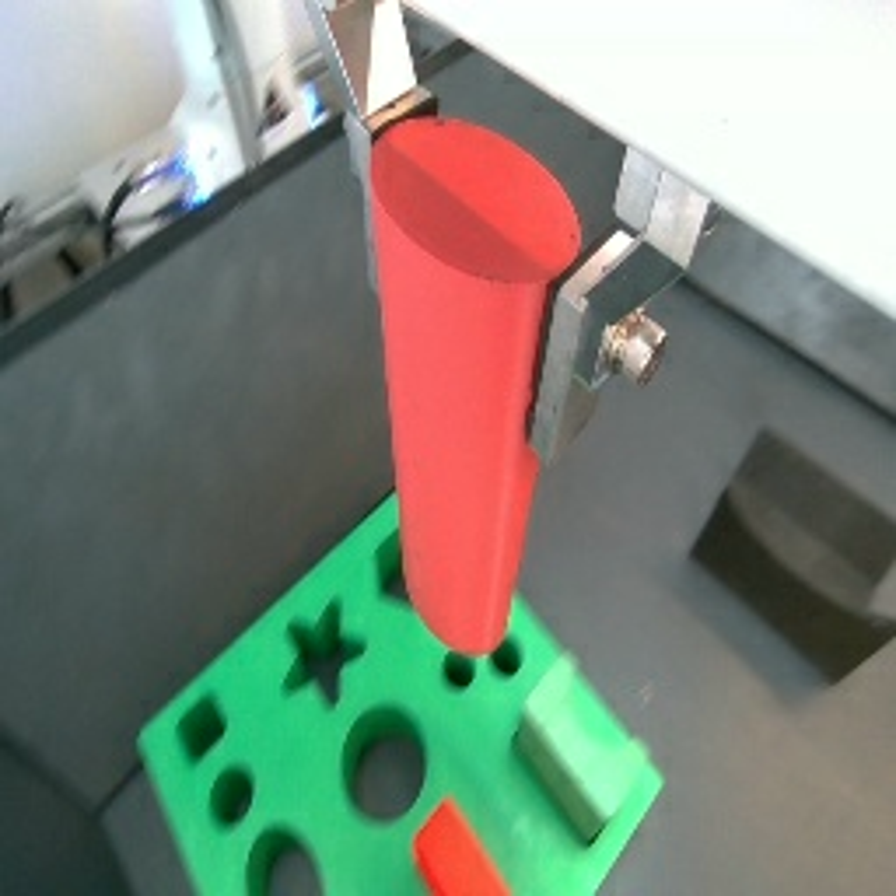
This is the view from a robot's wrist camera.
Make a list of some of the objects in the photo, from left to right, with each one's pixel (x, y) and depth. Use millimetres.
1. green board with holes: [334, 726], 342 mm
2. red block: [449, 855], 263 mm
3. red block: [474, 236], 119 mm
4. light green block: [586, 764], 282 mm
5. black block: [789, 537], 446 mm

